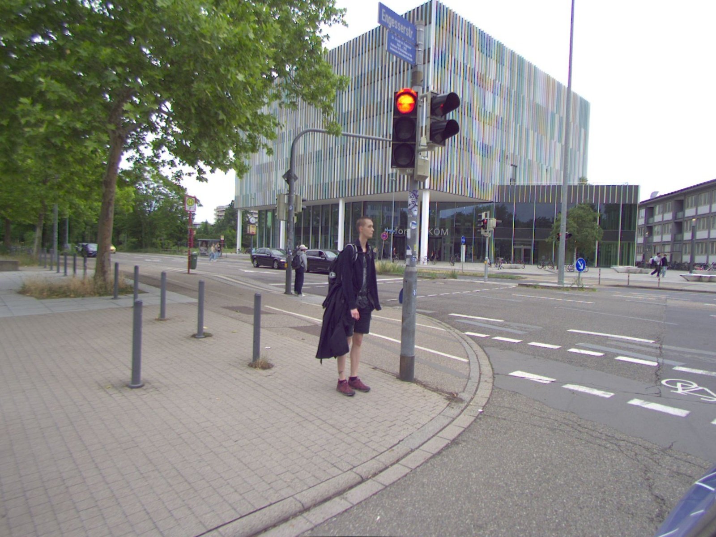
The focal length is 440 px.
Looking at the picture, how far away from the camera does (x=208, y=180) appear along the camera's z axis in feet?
56.9

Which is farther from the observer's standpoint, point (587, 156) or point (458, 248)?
point (587, 156)

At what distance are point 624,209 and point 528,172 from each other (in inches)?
507

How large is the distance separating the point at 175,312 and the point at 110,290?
145 inches

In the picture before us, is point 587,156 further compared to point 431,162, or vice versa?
point 587,156

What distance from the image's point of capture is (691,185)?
62.0 m

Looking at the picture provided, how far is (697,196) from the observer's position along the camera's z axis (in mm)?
62199

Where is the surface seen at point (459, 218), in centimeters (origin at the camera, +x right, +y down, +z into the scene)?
(1357, -646, 5944)

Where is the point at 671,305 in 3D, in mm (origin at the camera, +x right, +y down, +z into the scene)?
(9291, 1062, 13328)

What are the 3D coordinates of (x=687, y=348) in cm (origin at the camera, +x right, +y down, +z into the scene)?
(541, 126, 737)

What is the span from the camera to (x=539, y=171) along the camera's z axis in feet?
216

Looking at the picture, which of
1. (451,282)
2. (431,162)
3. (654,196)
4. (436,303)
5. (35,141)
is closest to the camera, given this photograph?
(431,162)

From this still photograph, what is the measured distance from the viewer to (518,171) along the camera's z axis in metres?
61.7

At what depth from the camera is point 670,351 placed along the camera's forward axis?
23.4 feet

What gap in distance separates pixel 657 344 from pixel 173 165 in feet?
54.1

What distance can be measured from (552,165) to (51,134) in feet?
236

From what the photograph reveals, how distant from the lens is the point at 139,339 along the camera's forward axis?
6.32 m

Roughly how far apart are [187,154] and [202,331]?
11.0ft

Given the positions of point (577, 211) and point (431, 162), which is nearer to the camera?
point (431, 162)

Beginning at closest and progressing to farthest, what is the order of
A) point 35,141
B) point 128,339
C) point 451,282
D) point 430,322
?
point 128,339 → point 35,141 → point 430,322 → point 451,282

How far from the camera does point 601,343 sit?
298 inches

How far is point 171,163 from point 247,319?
1126cm

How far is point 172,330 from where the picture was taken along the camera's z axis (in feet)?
23.1
